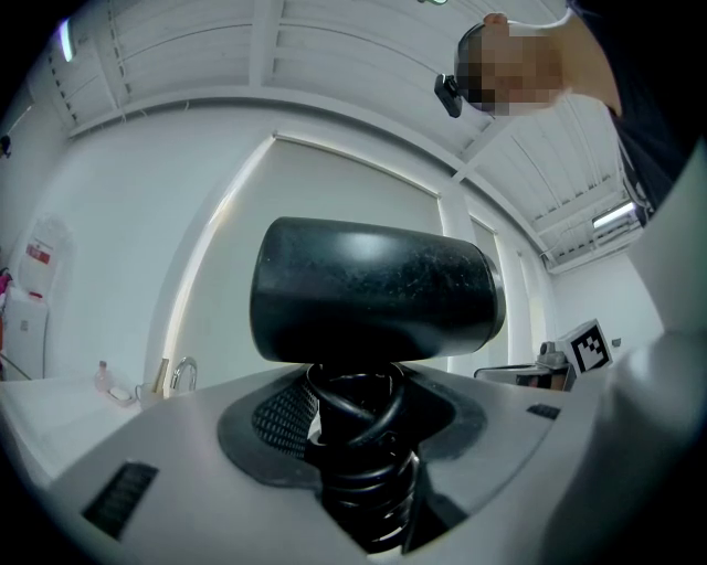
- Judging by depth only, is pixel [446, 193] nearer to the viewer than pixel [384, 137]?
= Nope.
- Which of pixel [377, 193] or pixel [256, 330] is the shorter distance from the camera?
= pixel [256, 330]
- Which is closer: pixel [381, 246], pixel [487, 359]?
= pixel [381, 246]
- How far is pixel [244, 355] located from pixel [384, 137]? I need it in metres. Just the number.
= 1.944
